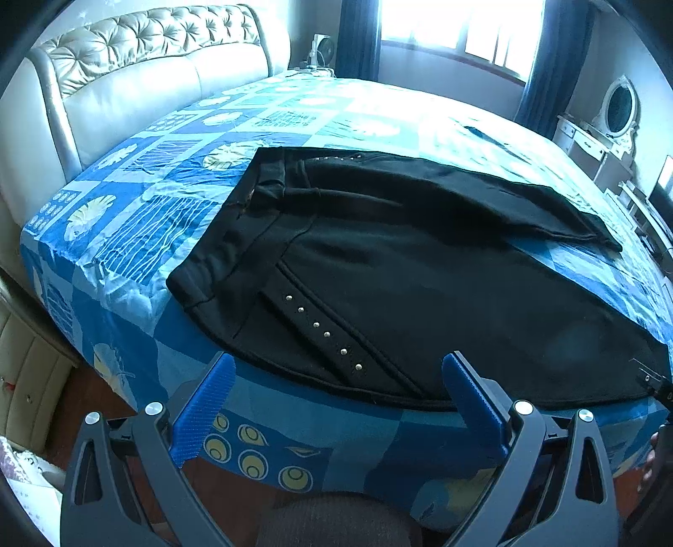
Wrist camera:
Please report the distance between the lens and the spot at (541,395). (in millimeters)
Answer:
150 millimeters
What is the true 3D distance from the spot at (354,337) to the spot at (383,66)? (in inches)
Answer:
141.4 inches
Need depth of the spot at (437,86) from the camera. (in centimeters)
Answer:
234.9 centimeters
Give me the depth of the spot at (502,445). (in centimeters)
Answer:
5.4 centimeters
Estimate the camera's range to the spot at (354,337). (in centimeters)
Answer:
18.8 centimeters
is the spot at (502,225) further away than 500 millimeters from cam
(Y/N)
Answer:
N
